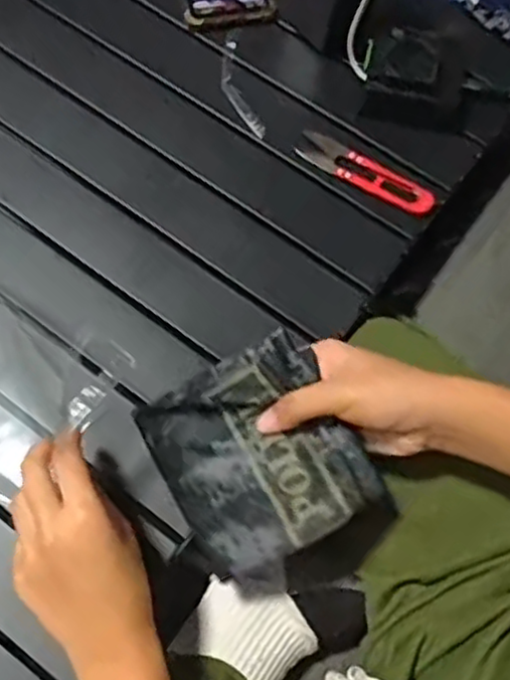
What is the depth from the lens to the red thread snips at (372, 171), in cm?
56.8
